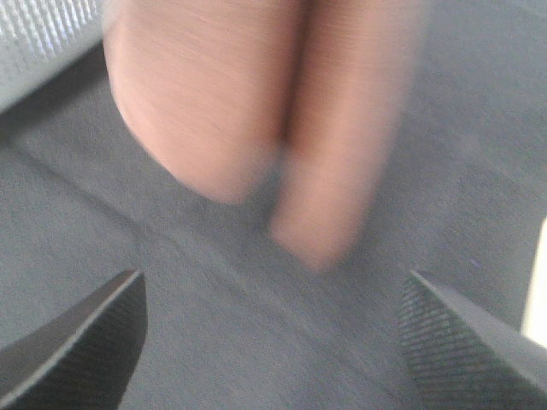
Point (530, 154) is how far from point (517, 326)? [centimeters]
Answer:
21.4 cm
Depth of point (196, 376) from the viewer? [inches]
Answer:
13.1 in
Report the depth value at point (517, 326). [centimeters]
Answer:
38.1 cm
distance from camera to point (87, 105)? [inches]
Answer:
18.3 in
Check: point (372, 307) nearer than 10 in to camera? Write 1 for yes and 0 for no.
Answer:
0
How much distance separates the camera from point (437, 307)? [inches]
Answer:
4.0 in
